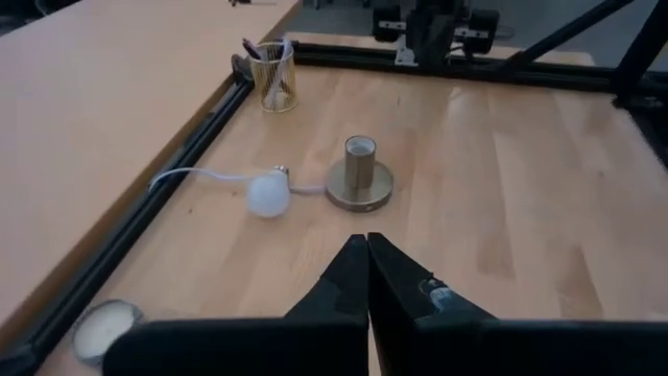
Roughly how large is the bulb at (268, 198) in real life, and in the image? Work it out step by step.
True size: about 6.0 cm
Endpoints: (268, 172), (268, 217)
Size in the image = 217 - 172 = 45 px
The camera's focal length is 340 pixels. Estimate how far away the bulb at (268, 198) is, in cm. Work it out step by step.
Distance = focal length * true size / size in the image = 340 * 6.0 / 45 = 45.3 cm
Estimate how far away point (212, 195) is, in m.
0.502
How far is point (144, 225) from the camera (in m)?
0.455
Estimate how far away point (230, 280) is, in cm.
40.0
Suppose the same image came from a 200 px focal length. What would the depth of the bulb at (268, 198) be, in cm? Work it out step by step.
Distance = focal length * true size / size in the image = 200 * 6.0 / 45 = 26.7 cm
